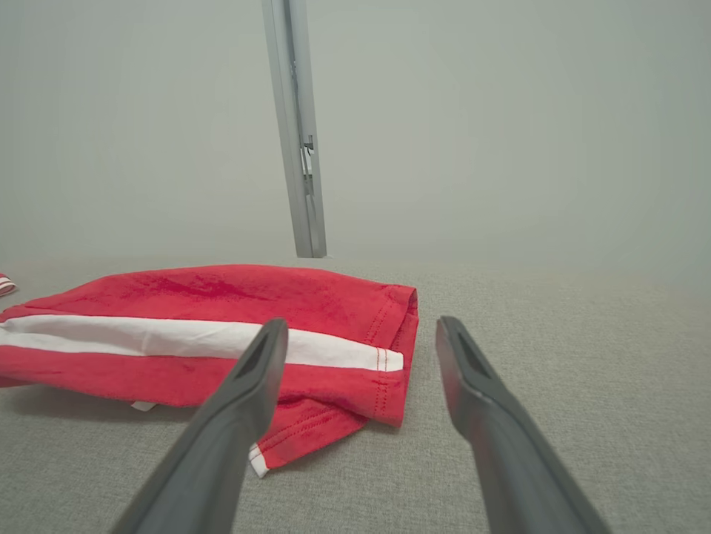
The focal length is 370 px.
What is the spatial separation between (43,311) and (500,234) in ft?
2.415

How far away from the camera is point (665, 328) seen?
325 mm

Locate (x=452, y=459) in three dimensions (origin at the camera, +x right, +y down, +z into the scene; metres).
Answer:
(0.056, 0.111, 0.202)

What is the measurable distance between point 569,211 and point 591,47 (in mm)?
277

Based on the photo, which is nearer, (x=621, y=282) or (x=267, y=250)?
(x=621, y=282)

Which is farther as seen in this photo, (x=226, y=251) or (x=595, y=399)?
(x=226, y=251)

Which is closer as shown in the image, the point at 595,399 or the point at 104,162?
the point at 595,399

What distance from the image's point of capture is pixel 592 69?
2.046ft

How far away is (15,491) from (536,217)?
81.1 cm

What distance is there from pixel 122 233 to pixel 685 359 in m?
1.082

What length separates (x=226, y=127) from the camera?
0.775 meters

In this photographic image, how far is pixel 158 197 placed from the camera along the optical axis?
866mm

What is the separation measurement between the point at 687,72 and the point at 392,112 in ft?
1.608

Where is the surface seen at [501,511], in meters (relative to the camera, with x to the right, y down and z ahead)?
(0.026, 0.043, 0.060)

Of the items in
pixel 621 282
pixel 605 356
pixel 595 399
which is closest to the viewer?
pixel 595 399

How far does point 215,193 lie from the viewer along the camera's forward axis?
83.6 centimetres

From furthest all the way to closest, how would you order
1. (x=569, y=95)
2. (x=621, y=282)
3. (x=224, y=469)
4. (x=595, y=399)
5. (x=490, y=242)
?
(x=490, y=242) > (x=569, y=95) > (x=621, y=282) > (x=595, y=399) > (x=224, y=469)

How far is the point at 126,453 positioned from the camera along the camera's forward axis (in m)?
0.214

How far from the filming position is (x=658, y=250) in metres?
0.705

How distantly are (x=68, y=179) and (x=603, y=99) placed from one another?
1.150 m

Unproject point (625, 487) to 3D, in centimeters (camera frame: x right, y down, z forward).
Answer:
(14.8, 12.0, 18.4)

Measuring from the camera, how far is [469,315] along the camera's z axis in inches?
13.58

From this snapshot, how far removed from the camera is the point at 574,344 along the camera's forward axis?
30.0 centimetres
